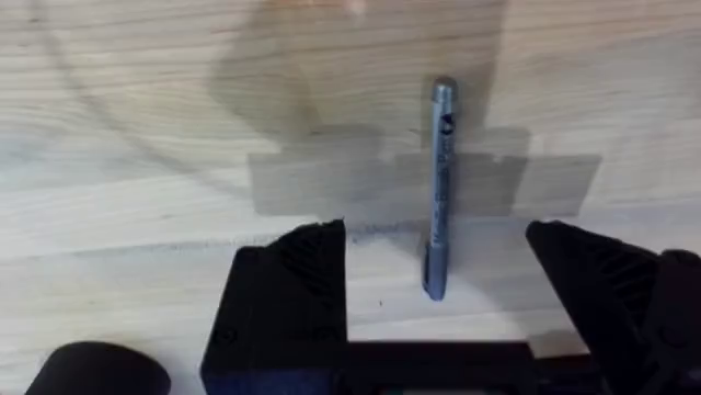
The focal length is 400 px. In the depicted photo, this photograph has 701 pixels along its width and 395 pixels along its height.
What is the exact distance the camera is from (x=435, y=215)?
8.64 inches

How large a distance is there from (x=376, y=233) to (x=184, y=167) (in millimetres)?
111

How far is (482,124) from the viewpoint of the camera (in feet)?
0.639

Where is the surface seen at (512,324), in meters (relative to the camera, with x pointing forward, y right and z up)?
(0.285, 0.117, -0.087)

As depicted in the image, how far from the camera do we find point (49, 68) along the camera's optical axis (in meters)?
0.178

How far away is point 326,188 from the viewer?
0.216 metres

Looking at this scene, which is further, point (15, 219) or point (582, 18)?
point (15, 219)

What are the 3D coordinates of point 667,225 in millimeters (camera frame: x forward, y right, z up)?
(232, 187, -14)

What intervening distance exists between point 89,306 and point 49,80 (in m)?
0.161

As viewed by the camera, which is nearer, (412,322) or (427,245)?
(427,245)

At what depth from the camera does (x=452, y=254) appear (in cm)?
24.5

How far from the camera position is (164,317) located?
27.8cm

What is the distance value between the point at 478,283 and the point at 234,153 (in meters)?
0.172

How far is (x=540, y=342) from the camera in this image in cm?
29.8

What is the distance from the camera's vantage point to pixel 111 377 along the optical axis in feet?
0.923

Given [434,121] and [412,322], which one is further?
[412,322]

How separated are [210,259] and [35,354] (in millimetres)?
182
